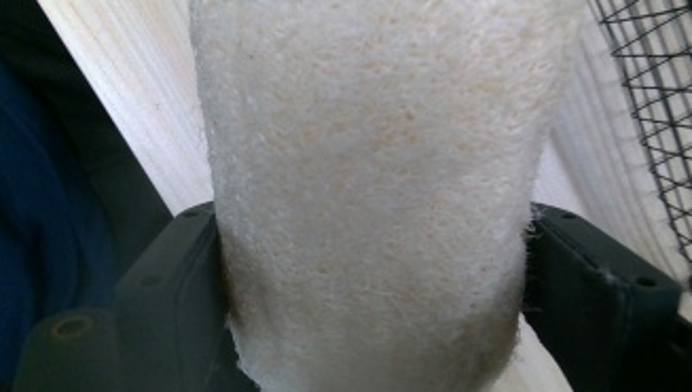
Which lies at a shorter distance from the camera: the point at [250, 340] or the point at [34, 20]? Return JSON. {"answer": "point at [250, 340]"}
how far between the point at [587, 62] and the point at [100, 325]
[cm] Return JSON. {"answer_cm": 19.9}
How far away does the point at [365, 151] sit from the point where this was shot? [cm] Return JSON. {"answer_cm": 6.2}
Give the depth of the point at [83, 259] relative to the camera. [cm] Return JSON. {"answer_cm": 27.1}
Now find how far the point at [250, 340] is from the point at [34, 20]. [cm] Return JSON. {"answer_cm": 30.3}
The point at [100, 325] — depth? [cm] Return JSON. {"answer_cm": 6.4}
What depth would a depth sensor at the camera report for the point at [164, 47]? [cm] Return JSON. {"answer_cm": 20.9}
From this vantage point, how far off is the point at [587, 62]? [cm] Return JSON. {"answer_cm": 19.2}
